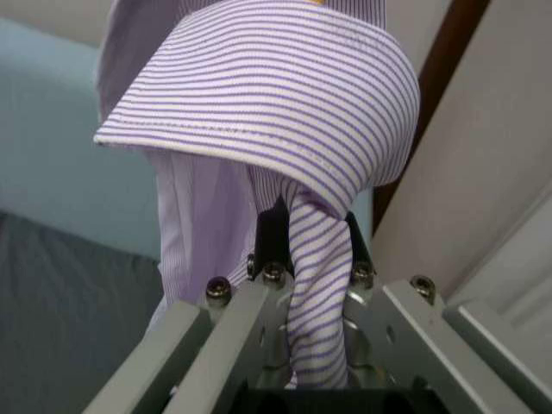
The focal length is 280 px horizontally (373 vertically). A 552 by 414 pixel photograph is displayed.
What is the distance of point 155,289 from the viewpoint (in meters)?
0.761

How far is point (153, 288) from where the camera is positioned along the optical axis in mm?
761

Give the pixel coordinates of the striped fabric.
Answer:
(297,129)
